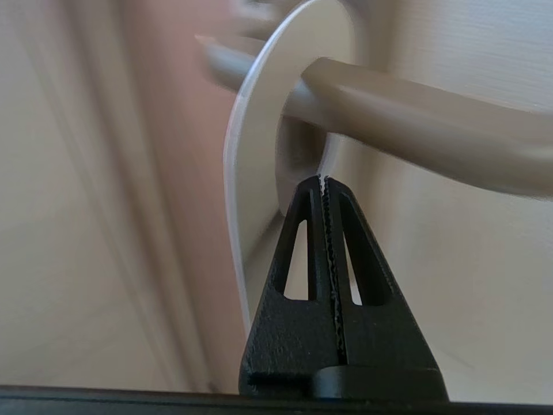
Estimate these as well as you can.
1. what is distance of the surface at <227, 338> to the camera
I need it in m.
It's about 0.764m away.
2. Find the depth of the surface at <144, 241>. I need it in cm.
The depth is 64.2cm.
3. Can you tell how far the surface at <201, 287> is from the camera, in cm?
It's about 75.3cm away.
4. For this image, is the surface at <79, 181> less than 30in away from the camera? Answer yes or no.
Yes.
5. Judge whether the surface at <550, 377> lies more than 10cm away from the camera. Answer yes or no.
Yes.
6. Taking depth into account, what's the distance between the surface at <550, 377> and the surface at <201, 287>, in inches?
25.8in or so.
